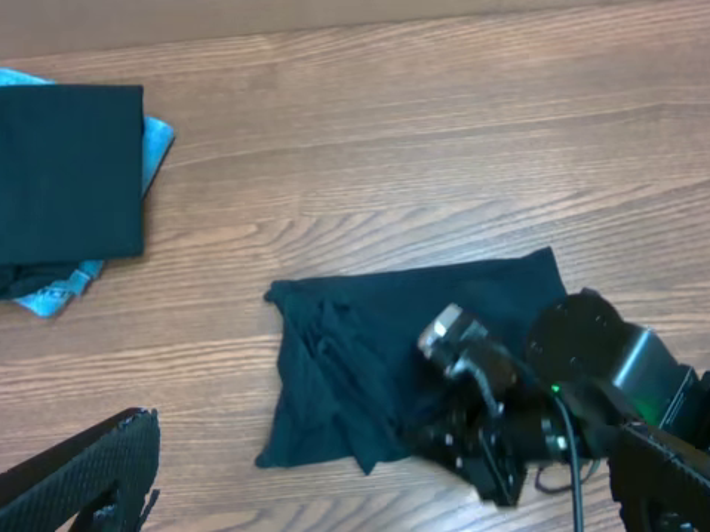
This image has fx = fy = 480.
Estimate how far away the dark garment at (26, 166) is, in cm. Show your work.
Real size: about 20.1 cm
Endpoints: (26, 86), (28, 292)
Size in pixels = sqrt((28 - 26)^2 + (292 - 86)^2) = 206 px
Distance = focal length * real size / size in pixels = 480 * 20.1 / 206 = 46.8 cm
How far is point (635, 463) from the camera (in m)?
0.087
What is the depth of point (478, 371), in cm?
34.2
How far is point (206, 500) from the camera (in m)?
0.447
